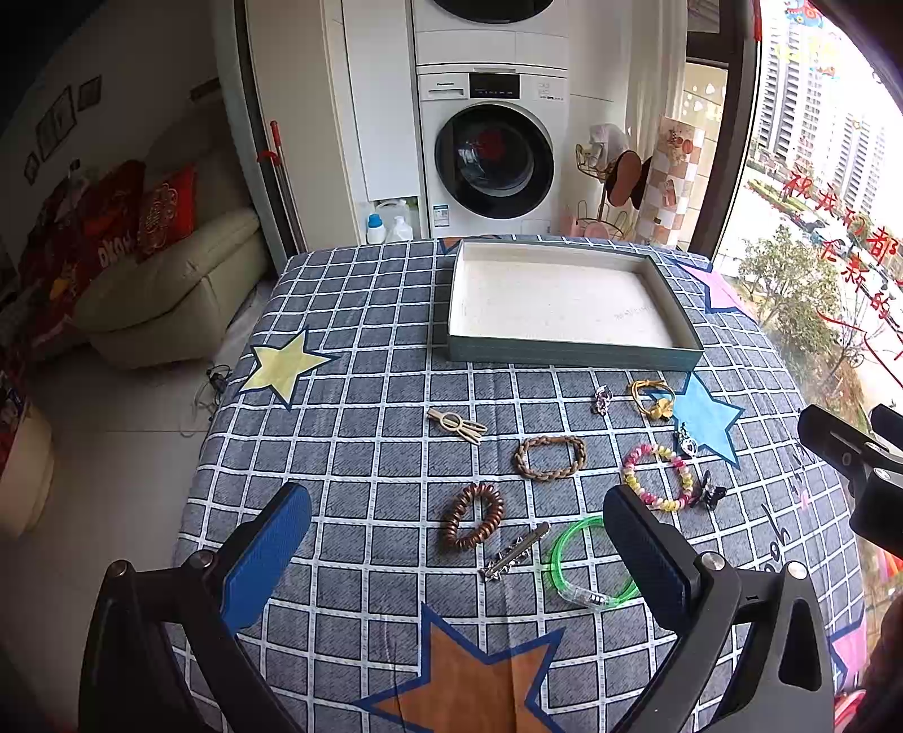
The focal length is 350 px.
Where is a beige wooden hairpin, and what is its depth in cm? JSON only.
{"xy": [457, 424], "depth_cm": 31.5}
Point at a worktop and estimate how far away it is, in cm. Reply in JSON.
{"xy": [362, 474], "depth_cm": 28.8}
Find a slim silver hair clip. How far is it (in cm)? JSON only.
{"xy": [515, 551], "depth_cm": 23.4}
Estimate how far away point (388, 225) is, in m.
1.363
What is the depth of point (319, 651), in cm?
18.9
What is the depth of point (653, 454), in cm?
28.4
